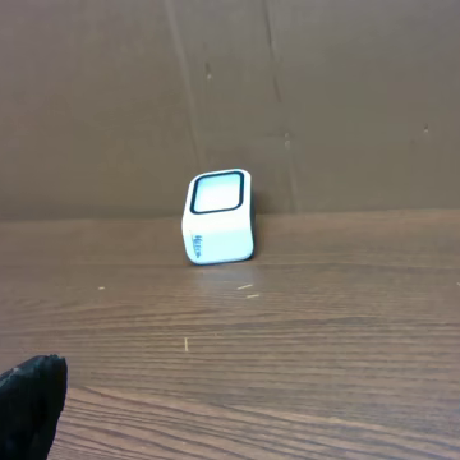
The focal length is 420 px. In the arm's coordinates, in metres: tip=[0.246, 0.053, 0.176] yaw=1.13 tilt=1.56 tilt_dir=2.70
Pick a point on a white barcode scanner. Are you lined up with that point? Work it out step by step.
White barcode scanner: at (217, 217)
Where the gripper would land, going straight down: below the picture
Error right in the picture ≈ -0.076 m
Error up in the picture ≈ 0.415 m
Picture right, in the arm's axes = (cos(yaw), sin(yaw)) = (cos(1.13), sin(1.13)) = (0.427, 0.904)
Picture up, in the arm's axes = (-sin(yaw), cos(yaw)) = (-0.904, 0.427)
Move = error right × picture right + error up × picture up = -0.076 × (0.427, 0.904) + 0.415 × (-0.904, 0.427) = (-0.408, 0.109) m
New position = tip + move = (0.246, 0.053) + (-0.408, 0.109) = (-0.162, 0.162) m
Length of the move = √((-0.408)² + 0.109²) = 0.422 m
Lined up (within 0.02 m)? 0.422 ≥ 0.02, so no
